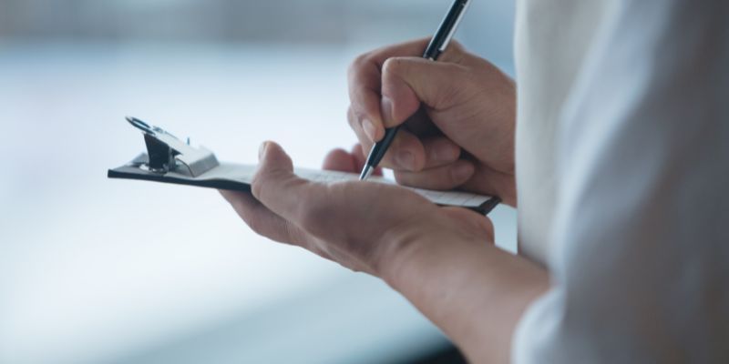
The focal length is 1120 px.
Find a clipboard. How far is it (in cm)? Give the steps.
Pixel: (238, 177)
Opposite edges: (109, 169), (497, 202)
Span in pixels = sqrt((497 - 109)^2 + (202 - 169)^2) = 389 px
True span ≈ 24.5 cm
Distance = focal length * true span / span in pixels = 1120 * 24.5 / 389 = 70.5 cm
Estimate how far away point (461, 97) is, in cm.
76.8
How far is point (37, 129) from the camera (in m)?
0.937
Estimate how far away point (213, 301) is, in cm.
101.9
